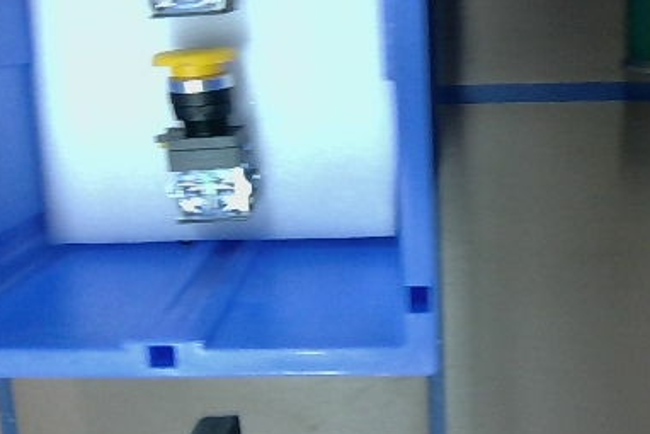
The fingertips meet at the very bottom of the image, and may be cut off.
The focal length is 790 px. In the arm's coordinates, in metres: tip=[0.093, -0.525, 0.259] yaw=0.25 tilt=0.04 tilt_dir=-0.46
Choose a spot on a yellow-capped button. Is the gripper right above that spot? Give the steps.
Yellow-capped button: pixel (191, 63)
Spot straight below the gripper: (441, 189)
Offset right in the image ≈ -0.113 m
Offset up in the image ≈ 0.070 m
Image right, in the arm's axes = (cos(yaw), sin(yaw)) = (cos(0.25), sin(0.25)) = (0.969, 0.247)
Image up, in the arm's axes = (-sin(yaw), cos(yaw)) = (-0.247, 0.969)
Move = offset right × image right + offset up × image up = -0.113 × (0.969, 0.247) + 0.070 × (-0.247, 0.969) = (-0.127, 0.040) m
New position = tip + move = (0.093, -0.525) + (-0.127, 0.040) = (-0.034, -0.485) m
Distance to move = √((-0.127)² + 0.040²) = 0.133 m
Lined up (within 0.02 m)? 0.133 ≥ 0.02, so no
